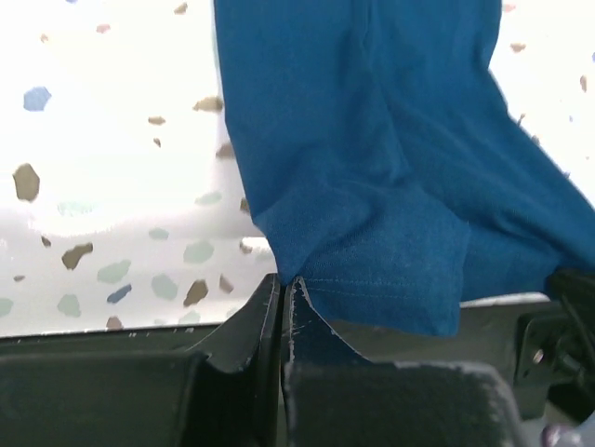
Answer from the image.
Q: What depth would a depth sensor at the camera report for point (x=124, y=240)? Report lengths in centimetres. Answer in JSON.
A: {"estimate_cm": 21.8}
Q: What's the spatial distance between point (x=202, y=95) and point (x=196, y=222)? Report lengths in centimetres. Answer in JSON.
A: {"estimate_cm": 7.7}
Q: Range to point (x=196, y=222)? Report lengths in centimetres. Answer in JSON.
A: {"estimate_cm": 23.0}
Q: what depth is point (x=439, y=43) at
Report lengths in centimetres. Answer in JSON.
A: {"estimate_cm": 25.8}
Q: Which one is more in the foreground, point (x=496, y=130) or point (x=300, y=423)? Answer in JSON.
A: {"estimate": "point (x=300, y=423)"}
